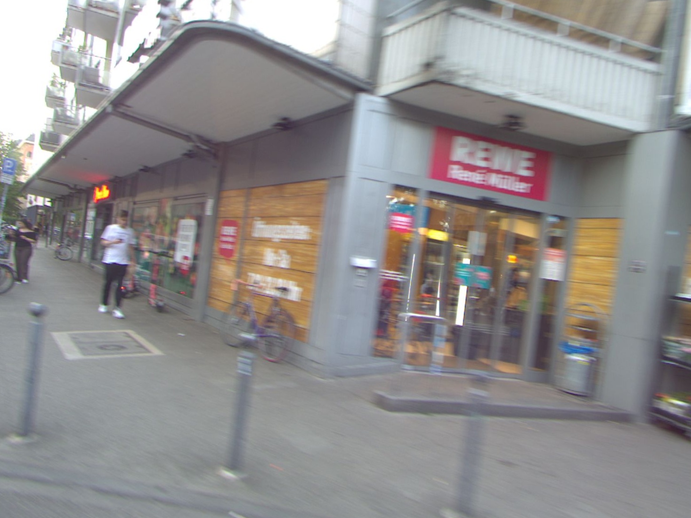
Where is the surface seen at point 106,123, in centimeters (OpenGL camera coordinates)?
(-475, 258, -954)

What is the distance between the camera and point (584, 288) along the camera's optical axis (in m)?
6.31

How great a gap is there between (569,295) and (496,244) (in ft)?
5.48

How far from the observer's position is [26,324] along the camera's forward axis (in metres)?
7.21

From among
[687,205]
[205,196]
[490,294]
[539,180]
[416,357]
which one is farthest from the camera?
[205,196]

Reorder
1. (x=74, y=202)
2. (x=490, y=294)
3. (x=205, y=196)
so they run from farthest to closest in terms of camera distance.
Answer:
1. (x=74, y=202)
2. (x=205, y=196)
3. (x=490, y=294)

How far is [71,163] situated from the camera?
15696mm

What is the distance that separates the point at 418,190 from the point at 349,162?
100 cm

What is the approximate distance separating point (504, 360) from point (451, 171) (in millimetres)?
3492

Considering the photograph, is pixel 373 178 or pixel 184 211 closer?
pixel 373 178

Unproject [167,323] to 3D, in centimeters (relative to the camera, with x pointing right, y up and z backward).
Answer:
(-318, -112, -843)

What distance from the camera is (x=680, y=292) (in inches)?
219

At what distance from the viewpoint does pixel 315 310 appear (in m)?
6.07

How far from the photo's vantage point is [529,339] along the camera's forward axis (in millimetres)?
6377

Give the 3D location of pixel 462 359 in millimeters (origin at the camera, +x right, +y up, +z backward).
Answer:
(1894, -1568, -7429)

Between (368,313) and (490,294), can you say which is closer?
(368,313)

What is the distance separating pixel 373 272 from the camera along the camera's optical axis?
5.86 m

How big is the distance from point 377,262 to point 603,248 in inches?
121

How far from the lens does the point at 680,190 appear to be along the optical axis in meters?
5.52

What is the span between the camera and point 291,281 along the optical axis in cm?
666

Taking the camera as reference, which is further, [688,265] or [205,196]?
[205,196]

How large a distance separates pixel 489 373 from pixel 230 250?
4.86m

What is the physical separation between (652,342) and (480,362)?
255cm
